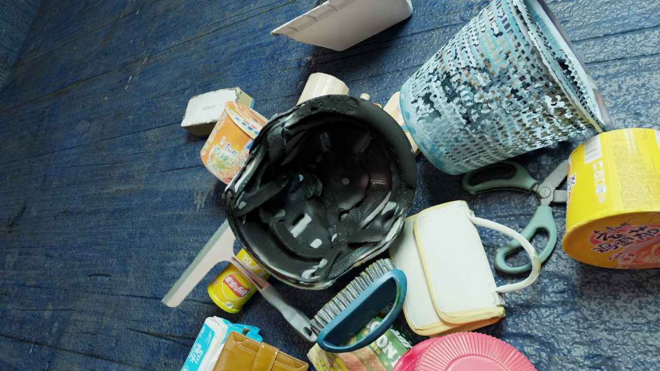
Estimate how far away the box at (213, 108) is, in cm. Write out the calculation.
Edges: (182, 127), (242, 90)
True size parallel to the image plane ≈ 15.7 cm
Size in the image = √((242 - 182)² + (127 - 90)²) = 70 px
Focal length ≈ 470 px
Distance = focal length · true size / size in the image = 470 · 15.7 / 70 = 105.4 cm
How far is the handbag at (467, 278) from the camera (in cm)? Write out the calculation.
Edges: (392, 261), (540, 261)
True size parallel to the image plane ≈ 18.9 cm
Size in the image = 540 - 392 = 148 px
Distance = focal length · true size / size in the image = 470 · 18.9 / 148 = 60.0 cm
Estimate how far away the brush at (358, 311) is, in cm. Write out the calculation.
Edges: (320, 347), (404, 273)
True size parallel to the image plane ≈ 14.1 cm
Size in the image = √((404 - 320)² + (347 - 273)²) = 112 px
Distance = focal length · true size / size in the image = 470 · 14.1 / 112 = 59.2 cm
